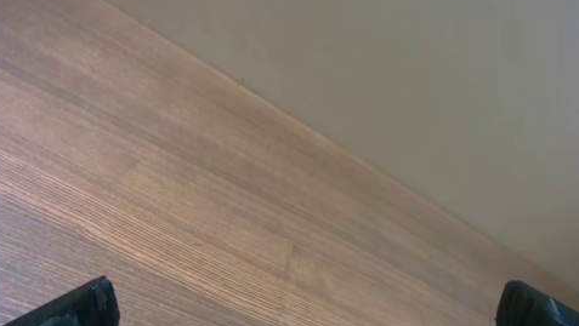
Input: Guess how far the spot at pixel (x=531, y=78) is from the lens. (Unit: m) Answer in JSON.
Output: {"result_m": 0.56}
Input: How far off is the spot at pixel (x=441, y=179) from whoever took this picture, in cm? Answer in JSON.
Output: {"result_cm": 67}
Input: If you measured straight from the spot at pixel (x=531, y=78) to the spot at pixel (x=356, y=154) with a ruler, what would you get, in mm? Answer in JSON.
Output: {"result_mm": 288}
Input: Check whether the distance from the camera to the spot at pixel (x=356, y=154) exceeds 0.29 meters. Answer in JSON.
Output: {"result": true}
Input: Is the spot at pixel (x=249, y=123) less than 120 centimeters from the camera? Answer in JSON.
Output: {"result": true}
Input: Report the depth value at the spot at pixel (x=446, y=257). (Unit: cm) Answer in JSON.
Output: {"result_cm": 55}
